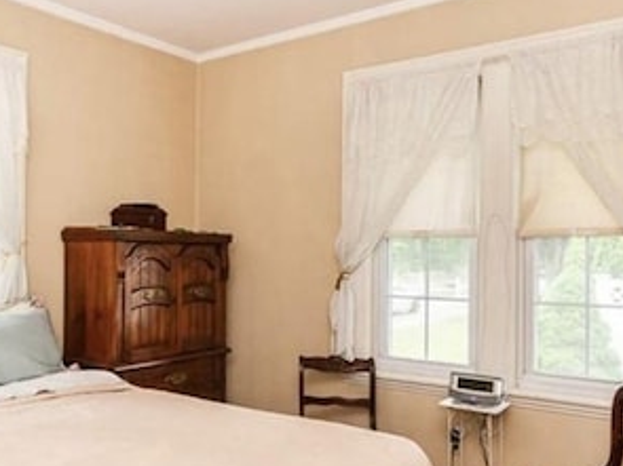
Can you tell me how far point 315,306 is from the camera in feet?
13.4

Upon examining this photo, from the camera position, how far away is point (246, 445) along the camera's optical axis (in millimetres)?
2190

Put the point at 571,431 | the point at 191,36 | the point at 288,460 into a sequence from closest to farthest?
the point at 288,460
the point at 571,431
the point at 191,36

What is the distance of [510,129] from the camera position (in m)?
3.57

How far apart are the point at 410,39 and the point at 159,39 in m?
1.49

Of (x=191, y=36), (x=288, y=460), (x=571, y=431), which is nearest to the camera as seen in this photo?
(x=288, y=460)

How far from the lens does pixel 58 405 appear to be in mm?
2563

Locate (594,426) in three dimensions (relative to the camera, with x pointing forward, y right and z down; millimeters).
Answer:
(3360, 1227, 875)

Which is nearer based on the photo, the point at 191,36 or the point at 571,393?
the point at 571,393

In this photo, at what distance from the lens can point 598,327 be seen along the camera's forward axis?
343cm

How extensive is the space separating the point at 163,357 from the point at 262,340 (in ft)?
2.54

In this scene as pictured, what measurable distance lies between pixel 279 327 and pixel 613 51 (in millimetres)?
2177

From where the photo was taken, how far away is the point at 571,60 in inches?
135

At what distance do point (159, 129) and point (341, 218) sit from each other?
50.6 inches

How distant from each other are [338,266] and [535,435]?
128 cm

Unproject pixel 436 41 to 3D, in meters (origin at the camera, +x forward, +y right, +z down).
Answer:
(3.78, 0.60, -0.98)

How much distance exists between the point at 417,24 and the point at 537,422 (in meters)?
2.08

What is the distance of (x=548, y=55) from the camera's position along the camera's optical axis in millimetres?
3480

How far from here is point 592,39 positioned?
3396 millimetres

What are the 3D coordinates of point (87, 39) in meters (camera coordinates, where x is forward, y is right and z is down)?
(3.79, -1.27, -1.11)

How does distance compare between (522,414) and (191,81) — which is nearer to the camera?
(522,414)

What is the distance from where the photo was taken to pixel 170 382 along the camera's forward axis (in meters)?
3.71
